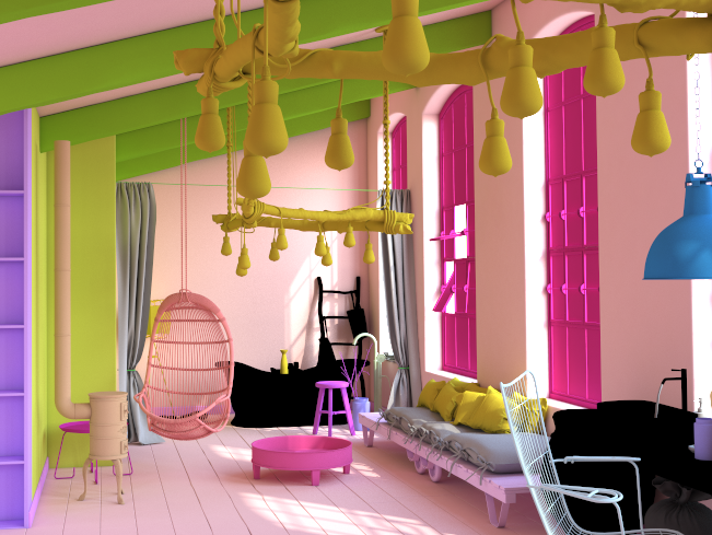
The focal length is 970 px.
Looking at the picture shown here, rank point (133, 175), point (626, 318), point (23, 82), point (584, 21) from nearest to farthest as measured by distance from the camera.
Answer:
point (23, 82)
point (626, 318)
point (584, 21)
point (133, 175)

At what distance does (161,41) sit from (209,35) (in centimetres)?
31

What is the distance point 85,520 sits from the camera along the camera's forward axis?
269 inches

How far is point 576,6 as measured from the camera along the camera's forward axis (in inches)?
287

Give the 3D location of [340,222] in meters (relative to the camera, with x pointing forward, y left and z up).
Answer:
(8.47, 0.14, 0.39)

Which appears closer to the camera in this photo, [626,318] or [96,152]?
[626,318]

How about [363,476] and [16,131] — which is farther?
[363,476]

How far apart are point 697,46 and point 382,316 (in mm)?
9897

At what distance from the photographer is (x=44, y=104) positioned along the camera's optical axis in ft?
19.6

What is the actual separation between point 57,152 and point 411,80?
4.89 metres

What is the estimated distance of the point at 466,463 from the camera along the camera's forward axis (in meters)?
7.47

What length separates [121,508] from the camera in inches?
284

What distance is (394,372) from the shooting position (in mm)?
11807

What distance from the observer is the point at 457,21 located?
8752 mm

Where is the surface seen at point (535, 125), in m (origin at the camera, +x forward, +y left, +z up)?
(8.26, -1.49, 1.19)

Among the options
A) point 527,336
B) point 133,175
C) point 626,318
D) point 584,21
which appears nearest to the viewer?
point 626,318

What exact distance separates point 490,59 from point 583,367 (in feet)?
16.6

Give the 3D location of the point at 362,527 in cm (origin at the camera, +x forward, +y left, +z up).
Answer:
(672, -4, -179)

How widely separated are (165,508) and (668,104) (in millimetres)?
4514

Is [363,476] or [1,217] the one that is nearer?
[1,217]

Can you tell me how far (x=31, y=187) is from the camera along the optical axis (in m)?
6.88

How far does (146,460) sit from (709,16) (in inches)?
298

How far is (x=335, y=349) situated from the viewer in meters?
12.8
